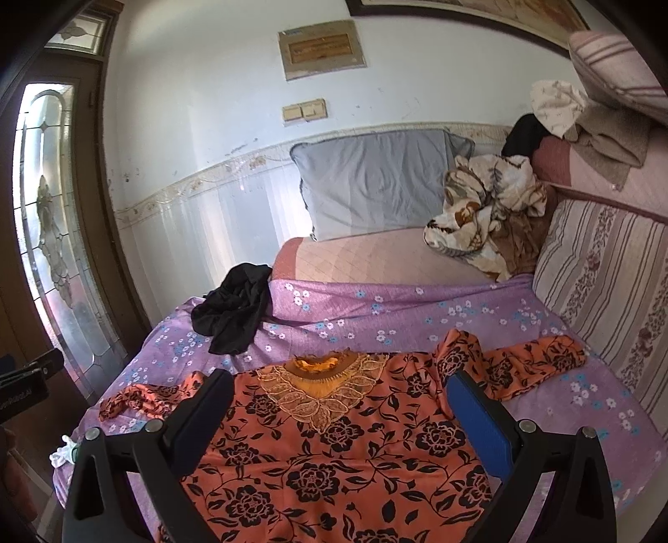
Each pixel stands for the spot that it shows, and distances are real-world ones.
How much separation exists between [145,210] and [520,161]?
151.3cm

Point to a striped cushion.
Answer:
(606, 284)

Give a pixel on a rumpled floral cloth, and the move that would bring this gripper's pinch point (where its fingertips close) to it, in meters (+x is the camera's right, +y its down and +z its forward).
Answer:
(489, 213), offset (0.459, -0.279, 0.531)

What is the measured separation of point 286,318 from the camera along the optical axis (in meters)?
0.751

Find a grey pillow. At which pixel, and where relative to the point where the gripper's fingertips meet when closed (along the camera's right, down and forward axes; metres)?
(376,180), offset (0.123, -0.407, 0.650)

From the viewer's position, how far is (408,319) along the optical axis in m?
0.647

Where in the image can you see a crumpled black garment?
(234, 309)

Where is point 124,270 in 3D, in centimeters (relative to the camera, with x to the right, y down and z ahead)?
(-103.5, -11.0, 91.5)

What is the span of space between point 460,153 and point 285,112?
0.671 m

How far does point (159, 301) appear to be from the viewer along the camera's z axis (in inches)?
43.87

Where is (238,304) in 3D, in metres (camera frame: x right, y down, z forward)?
(-0.321, 0.036, 0.779)

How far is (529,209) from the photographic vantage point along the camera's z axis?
0.574 meters

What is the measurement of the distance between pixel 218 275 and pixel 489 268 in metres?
1.058

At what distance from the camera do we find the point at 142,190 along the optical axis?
2.890ft

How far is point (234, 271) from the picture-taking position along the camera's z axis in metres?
0.837

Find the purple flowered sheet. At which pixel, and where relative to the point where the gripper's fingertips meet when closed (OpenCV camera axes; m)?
(397, 309), offset (0.161, 0.009, 0.566)

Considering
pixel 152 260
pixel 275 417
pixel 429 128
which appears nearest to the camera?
pixel 275 417

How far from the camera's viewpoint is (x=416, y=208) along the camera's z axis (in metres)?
0.791

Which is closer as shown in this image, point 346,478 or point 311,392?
point 346,478

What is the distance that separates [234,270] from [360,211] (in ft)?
1.547

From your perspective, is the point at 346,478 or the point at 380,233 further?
the point at 380,233

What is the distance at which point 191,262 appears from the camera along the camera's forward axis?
3.373 ft
